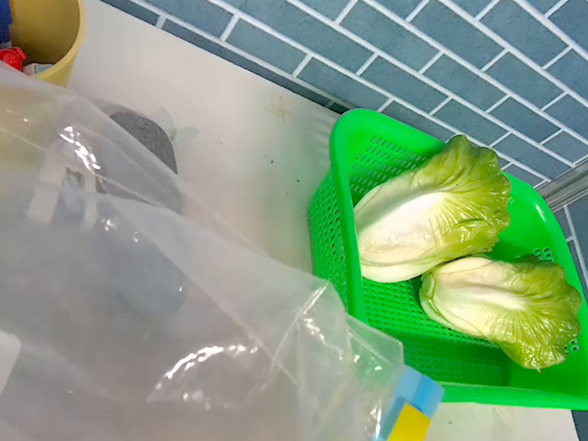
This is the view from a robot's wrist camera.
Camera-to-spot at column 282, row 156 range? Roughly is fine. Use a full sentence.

The distance from the camera to the spot at column 282, row 156 is 549 millimeters.

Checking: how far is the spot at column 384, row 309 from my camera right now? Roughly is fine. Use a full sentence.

The camera depth at the spot at column 384, row 309 is 523 millimeters.

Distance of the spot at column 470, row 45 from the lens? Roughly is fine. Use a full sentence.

The camera is separated from the spot at column 470, row 45 by 581 millimeters.

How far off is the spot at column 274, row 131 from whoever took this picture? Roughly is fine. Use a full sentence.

The range from the camera to the spot at column 274, row 131 is 558 millimeters.

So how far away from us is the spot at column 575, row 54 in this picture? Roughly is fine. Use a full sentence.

The picture puts the spot at column 575, row 54 at a depth of 598 millimeters.

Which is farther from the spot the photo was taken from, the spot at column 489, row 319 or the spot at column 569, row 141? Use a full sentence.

Of the spot at column 489, row 319 and the spot at column 569, row 141, the camera is farther from the spot at column 569, row 141.

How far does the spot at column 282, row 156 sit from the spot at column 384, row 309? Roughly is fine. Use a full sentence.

The Euclidean distance from the spot at column 384, row 309 to the spot at column 282, row 156 measures 189 millimeters.

